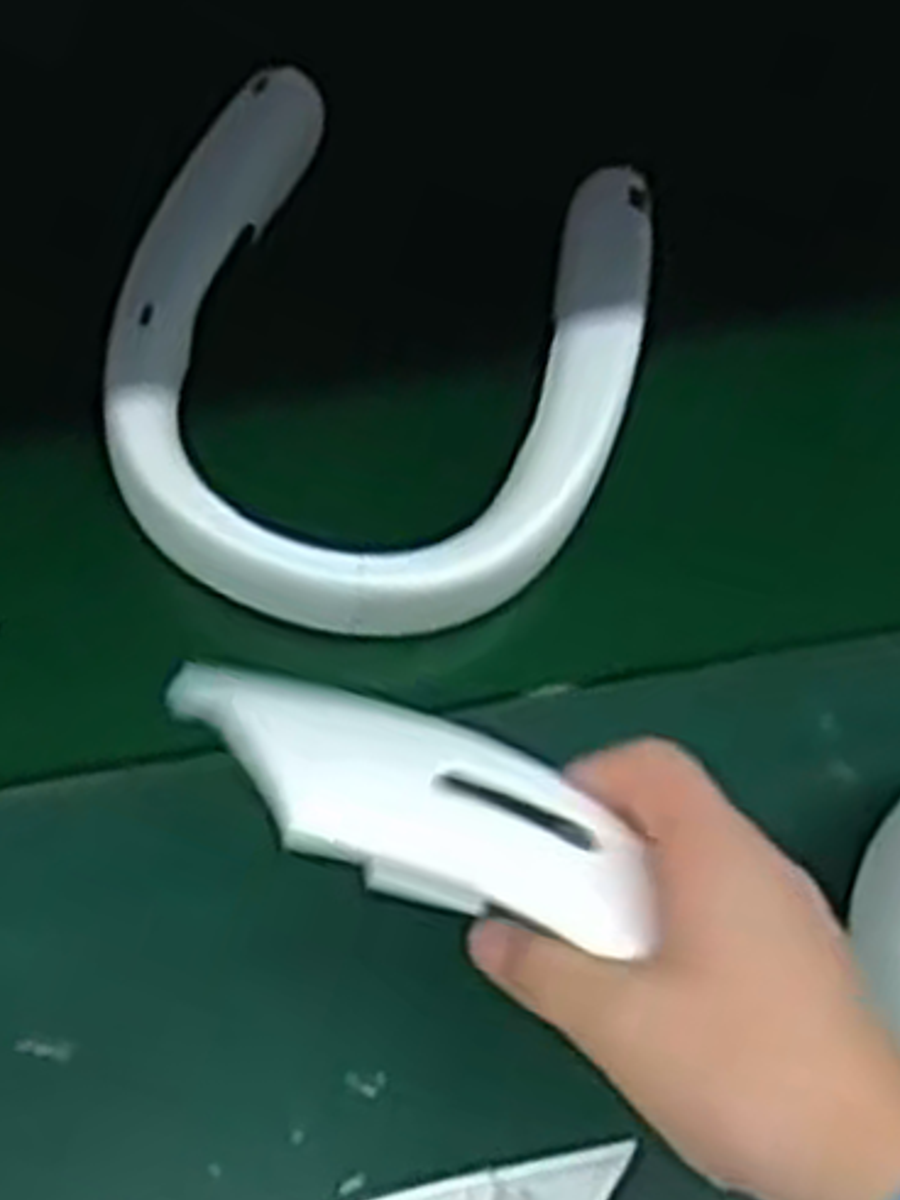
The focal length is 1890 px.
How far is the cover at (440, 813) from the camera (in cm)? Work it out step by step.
Edges: (168, 708), (645, 850)
True span ≈ 12.7 cm
Span in the image = √((645 − 168)² + (850 − 708)²) = 498 px
Distance = focal length × true span ÷ span in the image = 1890 × 12.7 ÷ 498 = 48.2 cm
